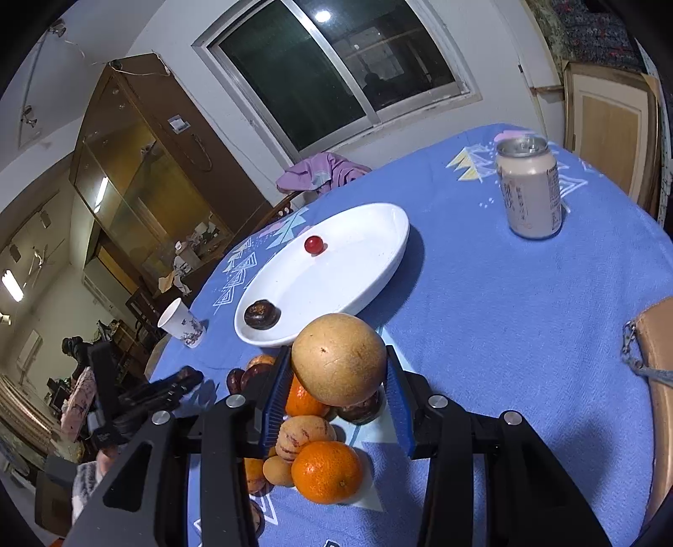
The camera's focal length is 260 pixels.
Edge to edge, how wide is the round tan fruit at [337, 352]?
about 43 millimetres
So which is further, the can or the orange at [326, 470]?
the can
